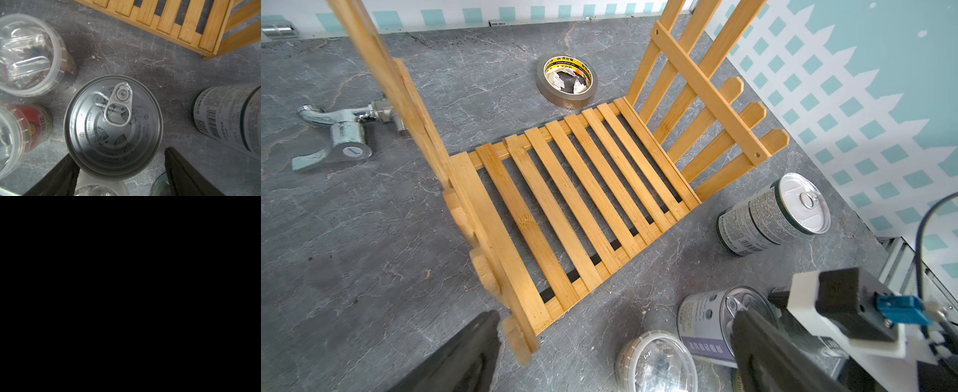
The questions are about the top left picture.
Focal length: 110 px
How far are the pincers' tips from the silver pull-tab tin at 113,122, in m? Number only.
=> 0.034
